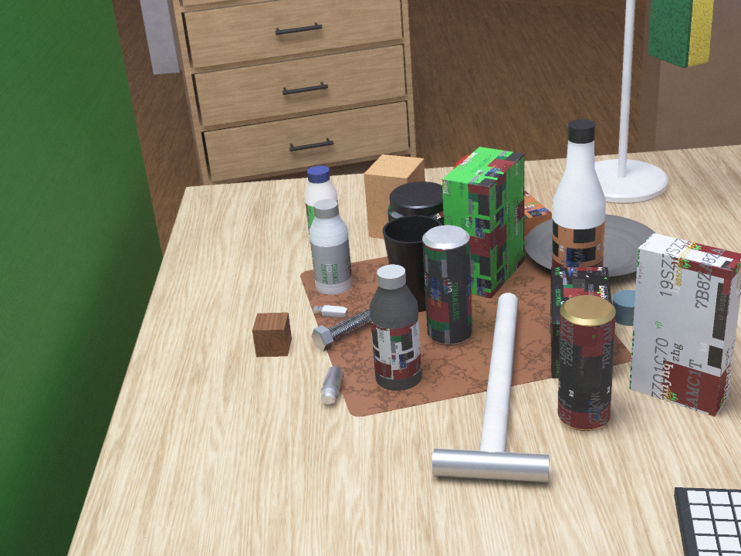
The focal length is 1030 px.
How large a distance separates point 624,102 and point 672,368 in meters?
0.54

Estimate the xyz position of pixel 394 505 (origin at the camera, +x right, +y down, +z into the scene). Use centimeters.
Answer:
(2.2, 21.4, 96.8)

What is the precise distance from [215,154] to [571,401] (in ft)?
6.10

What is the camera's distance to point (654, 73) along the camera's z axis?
2.58 meters

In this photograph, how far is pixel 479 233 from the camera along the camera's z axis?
123.8 centimetres

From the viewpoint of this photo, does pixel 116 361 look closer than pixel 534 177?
Yes

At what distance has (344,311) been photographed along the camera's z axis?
125.8 cm

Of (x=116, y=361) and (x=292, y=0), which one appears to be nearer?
(x=116, y=361)

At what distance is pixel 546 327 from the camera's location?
3.972 feet

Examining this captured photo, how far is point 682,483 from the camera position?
0.97 m

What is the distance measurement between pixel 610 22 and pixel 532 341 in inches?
135.58

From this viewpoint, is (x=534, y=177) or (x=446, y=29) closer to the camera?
(x=534, y=177)

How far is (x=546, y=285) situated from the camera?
1.29 m

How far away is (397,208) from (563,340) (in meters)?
0.38

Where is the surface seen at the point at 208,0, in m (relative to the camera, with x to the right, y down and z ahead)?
(-0.399, -0.684, 2.531)

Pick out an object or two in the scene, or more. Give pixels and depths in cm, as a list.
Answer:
- bottle [579,204]: 116.0 cm

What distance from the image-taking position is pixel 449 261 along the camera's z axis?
113.3 cm

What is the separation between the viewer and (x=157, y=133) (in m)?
3.59
